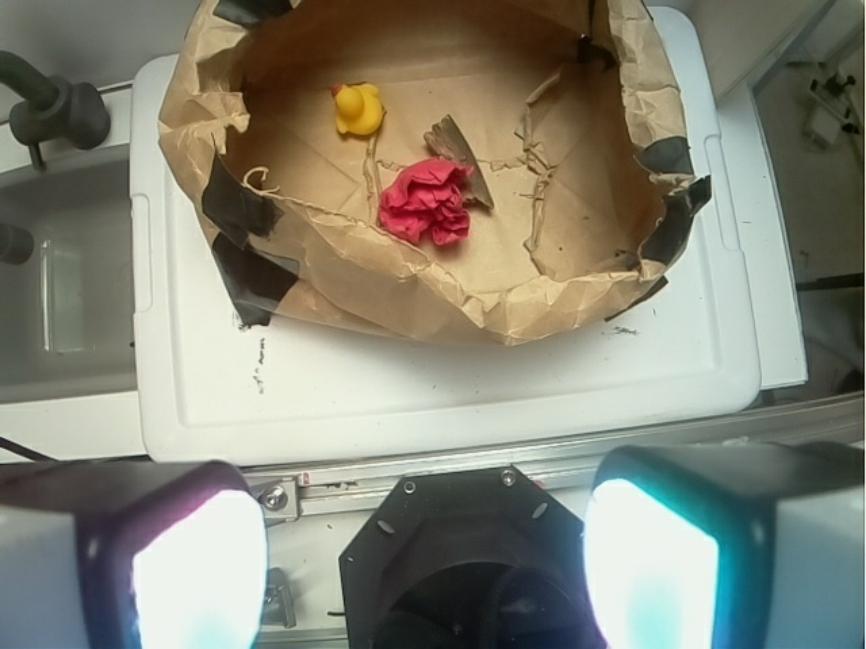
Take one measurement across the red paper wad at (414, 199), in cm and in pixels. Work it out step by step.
Actual span ~ 5.1 cm
Endpoints: (381, 196), (466, 205)
Span in pixels = sqrt((466 - 381)**2 + (205 - 196)**2) = 85 px
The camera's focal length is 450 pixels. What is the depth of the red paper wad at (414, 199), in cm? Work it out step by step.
Distance from the camera = focal length * actual span / span in pixels = 450 * 5.1 / 85 = 27.0 cm
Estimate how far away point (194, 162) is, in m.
0.200
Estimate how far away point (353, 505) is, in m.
0.284
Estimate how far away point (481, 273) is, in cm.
29.5
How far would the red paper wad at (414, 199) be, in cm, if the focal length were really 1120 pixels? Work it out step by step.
Distance from the camera = focal length * actual span / span in pixels = 1120 * 5.1 / 85 = 67.2 cm
